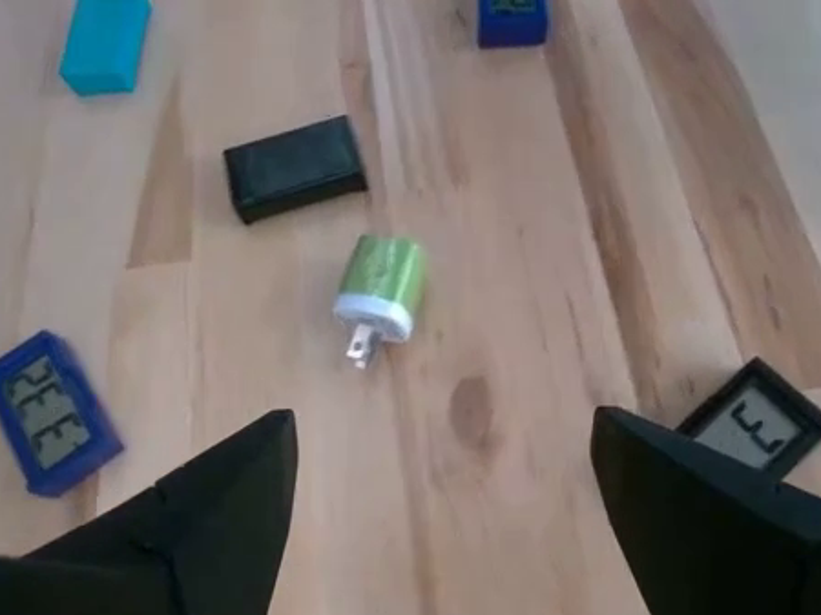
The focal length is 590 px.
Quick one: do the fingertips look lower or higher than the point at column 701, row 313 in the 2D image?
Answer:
The fingertips are lower in the 2D image.
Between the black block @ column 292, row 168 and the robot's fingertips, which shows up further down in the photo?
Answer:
The robot's fingertips are further down in the photo.
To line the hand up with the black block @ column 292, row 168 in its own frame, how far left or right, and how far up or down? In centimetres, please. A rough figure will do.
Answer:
It's 6 cm to the left and 3 cm up in the gripper's frame.
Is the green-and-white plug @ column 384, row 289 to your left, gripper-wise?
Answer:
yep
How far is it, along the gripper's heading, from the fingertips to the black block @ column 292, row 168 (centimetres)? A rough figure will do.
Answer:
Close to 18 cm.
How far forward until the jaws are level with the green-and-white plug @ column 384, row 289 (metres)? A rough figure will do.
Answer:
The green-and-white plug @ column 384, row 289 is 0.12 m ahead.
